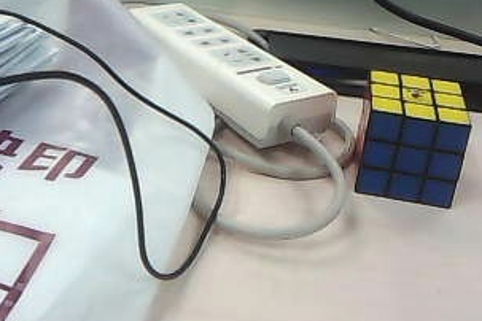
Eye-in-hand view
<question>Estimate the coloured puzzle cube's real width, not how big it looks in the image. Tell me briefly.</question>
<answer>The width of the coloured puzzle cube is 0.058 m.</answer>
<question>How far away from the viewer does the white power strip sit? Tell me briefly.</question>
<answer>The white power strip is at a depth of 0.450 m.</answer>
